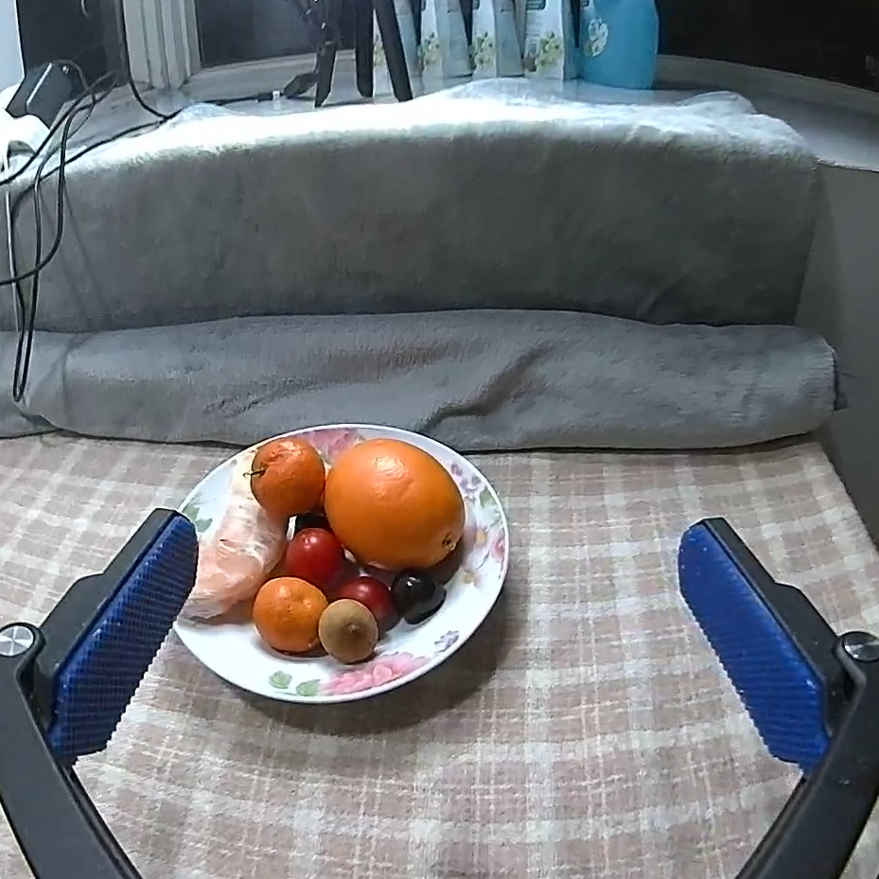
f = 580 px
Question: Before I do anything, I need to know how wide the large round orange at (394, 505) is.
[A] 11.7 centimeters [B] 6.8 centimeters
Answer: B

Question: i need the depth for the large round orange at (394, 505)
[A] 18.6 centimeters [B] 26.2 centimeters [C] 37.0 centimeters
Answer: B

